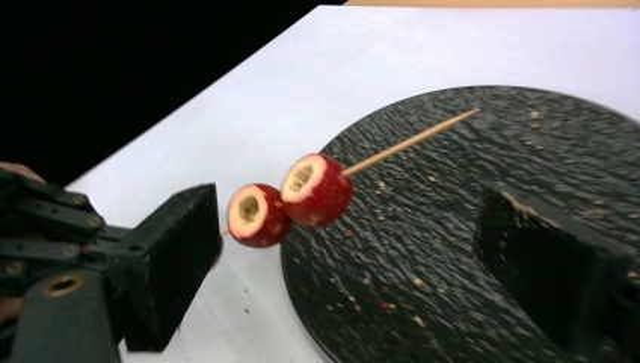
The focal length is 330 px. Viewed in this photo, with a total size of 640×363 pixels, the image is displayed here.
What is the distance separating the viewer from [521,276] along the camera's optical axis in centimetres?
7.9

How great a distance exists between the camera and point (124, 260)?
6.4 centimetres

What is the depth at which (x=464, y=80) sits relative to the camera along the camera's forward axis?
0.284m

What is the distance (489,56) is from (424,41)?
0.263ft

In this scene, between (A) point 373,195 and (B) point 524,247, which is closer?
(B) point 524,247

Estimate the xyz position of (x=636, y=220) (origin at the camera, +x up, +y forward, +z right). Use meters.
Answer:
(-0.018, 0.148, 0.144)

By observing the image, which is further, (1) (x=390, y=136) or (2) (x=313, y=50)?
(2) (x=313, y=50)

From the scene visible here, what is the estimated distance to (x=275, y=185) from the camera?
282mm

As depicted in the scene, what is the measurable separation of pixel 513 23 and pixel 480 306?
0.945 feet

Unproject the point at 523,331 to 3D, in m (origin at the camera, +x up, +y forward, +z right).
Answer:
(-0.064, 0.138, 0.086)

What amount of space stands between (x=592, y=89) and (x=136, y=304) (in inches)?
11.49

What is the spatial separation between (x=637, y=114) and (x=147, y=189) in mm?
414

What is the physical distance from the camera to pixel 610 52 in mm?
244

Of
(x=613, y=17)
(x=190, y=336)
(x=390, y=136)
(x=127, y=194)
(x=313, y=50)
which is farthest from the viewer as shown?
(x=313, y=50)

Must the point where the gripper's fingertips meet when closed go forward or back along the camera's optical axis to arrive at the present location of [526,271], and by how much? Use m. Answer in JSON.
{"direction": "back", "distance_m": 0.035}

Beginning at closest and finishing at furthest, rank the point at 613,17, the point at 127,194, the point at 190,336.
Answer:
the point at 190,336, the point at 613,17, the point at 127,194

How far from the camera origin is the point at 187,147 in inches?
15.03

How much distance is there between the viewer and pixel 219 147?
14.07 inches

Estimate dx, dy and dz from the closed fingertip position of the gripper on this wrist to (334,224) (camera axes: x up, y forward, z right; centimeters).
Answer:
(-2.2, 10.1, 0.1)

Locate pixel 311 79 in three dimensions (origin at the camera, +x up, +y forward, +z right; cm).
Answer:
(12.0, 38.6, -0.9)

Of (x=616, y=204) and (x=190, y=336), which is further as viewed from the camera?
(x=190, y=336)

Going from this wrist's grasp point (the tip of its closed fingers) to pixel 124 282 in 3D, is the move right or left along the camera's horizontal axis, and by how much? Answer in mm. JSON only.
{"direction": "left", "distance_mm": 48}

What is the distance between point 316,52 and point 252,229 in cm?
34.2

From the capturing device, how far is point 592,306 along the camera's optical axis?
0.063 metres

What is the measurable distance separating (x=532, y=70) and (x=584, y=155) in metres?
0.117

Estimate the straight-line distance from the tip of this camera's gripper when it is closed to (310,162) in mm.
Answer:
36

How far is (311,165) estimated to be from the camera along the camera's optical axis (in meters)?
0.141
